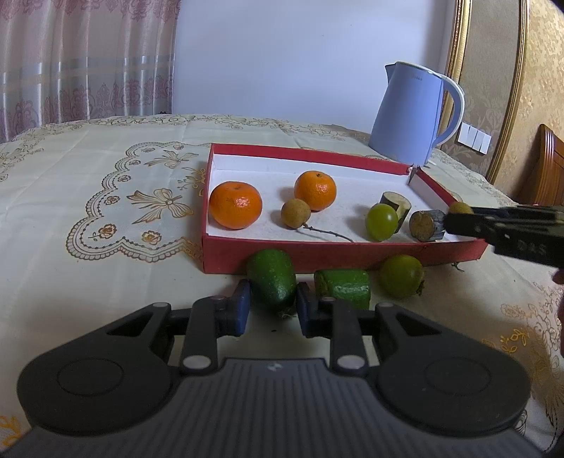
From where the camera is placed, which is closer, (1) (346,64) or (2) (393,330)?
(2) (393,330)

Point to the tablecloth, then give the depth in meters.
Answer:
[88, 218], 0.203 meters

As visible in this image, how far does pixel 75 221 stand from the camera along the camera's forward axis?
195mm

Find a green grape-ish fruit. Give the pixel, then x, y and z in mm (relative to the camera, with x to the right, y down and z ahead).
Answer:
(381,222), at (101, -1, 233)

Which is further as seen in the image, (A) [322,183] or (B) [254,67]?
(B) [254,67]

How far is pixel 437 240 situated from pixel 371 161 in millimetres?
159

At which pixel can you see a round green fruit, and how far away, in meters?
[402, 281], 0.174 meters

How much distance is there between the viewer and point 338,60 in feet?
3.121

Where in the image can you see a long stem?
(329,232)

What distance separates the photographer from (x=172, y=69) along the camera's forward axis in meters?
1.071

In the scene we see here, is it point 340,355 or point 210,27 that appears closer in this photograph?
point 340,355

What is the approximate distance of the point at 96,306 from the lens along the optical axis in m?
0.134

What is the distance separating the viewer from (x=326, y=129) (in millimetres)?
637

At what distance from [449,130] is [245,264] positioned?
1.882ft

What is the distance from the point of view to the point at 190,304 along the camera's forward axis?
0.505 ft

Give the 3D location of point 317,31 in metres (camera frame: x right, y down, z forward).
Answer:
(0.180, -0.819, 0.892)

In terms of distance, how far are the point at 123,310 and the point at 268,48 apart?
1173 millimetres

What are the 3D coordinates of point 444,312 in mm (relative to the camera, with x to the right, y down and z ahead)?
(140, 74, 175)

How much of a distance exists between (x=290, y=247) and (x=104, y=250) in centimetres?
14.6

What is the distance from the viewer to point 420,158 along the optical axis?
0.528 meters

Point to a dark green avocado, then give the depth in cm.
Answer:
(271, 277), 14.5 cm

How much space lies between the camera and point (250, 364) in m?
0.060
